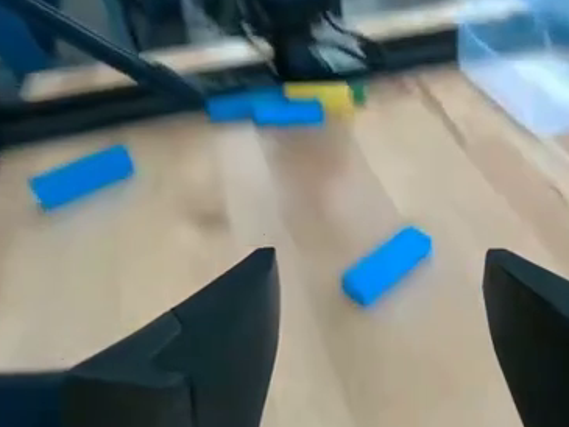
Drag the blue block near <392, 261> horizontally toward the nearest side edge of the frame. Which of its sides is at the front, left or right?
right
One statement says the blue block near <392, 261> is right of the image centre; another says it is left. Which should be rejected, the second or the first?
the second
